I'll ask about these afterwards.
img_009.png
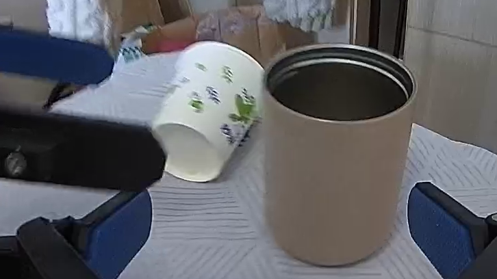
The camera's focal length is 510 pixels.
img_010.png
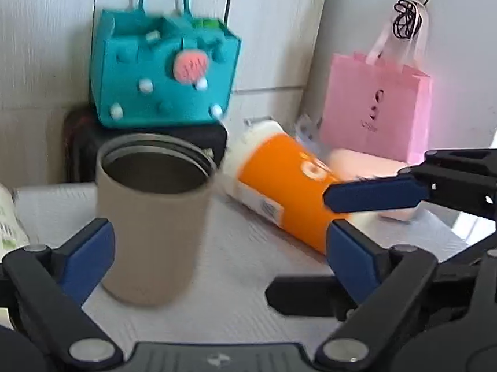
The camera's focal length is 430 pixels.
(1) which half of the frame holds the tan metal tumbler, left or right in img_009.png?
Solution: right
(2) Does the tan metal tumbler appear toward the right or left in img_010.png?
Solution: left
